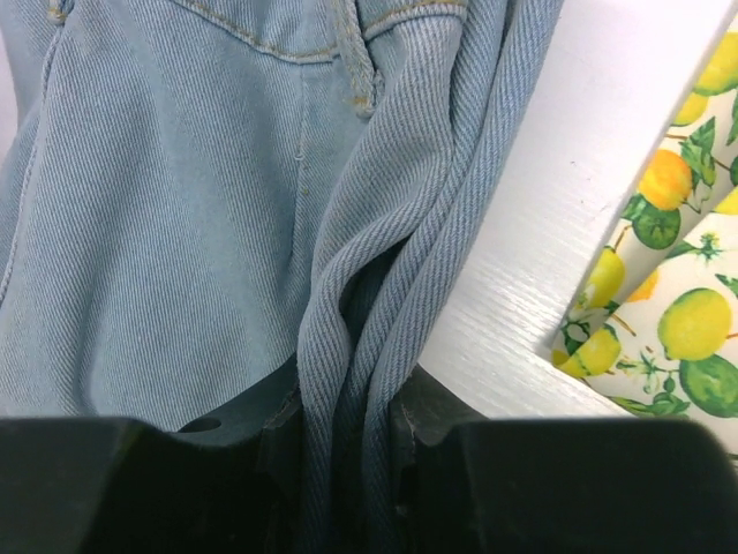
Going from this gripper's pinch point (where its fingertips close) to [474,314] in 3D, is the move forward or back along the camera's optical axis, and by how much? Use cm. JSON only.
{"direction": "forward", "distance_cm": 3.0}

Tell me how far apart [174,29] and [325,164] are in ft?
0.221

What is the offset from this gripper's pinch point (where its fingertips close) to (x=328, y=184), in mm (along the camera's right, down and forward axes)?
(-9, -51, 2)

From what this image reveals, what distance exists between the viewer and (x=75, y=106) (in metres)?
0.156

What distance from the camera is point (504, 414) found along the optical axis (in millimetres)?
179

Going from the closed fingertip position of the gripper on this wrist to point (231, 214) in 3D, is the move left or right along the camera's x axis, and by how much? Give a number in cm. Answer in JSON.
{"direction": "left", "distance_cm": 4.3}

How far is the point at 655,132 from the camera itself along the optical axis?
168mm

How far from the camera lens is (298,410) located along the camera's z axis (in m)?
0.084

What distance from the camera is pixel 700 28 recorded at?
0.165 meters

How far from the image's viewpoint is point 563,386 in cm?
17.5

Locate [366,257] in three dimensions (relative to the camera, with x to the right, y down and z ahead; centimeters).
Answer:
(-0.1, -0.5, 9.9)

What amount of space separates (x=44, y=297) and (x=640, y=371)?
0.209 metres

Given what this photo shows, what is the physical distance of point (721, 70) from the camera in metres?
0.163

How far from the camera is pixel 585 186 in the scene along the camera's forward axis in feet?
0.564

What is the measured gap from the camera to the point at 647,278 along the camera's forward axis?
154 mm

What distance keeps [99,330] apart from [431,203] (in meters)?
0.131

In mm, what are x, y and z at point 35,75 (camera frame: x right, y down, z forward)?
(-130, -79, 174)

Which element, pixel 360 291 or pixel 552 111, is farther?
pixel 552 111

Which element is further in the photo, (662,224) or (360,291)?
(662,224)

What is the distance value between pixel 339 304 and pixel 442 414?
3.3 centimetres

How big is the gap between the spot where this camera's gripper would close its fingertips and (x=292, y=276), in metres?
0.031

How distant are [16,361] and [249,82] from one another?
130 millimetres

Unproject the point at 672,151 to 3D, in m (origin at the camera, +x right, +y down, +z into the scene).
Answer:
(0.111, -0.047, 0.166)

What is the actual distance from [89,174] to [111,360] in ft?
0.215
